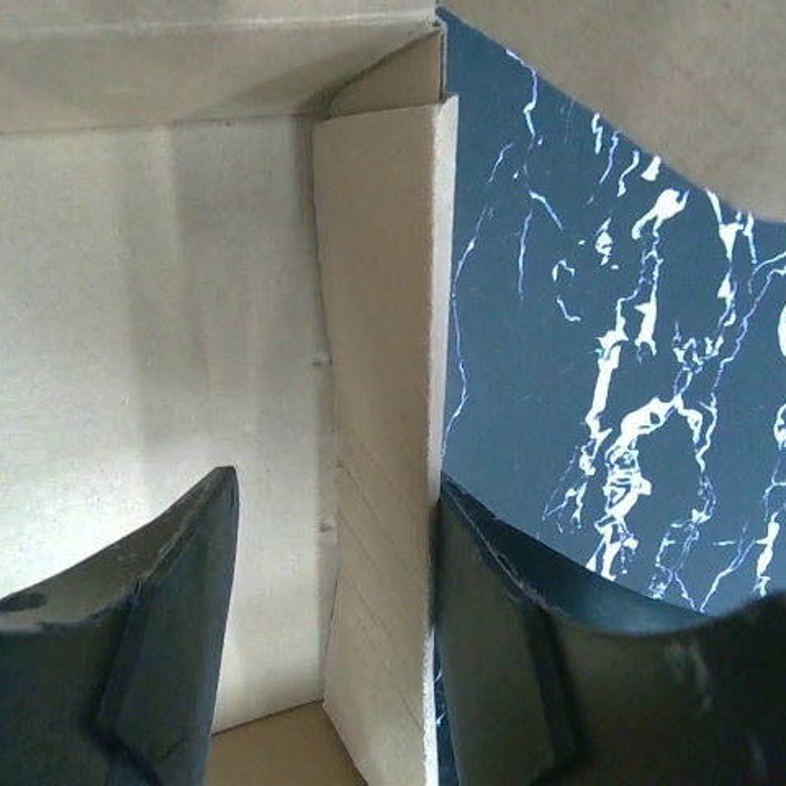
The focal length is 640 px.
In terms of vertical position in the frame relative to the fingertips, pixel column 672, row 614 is further down.
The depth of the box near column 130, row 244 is 14.9 centimetres.
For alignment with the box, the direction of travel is left.
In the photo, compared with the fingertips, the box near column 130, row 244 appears higher.
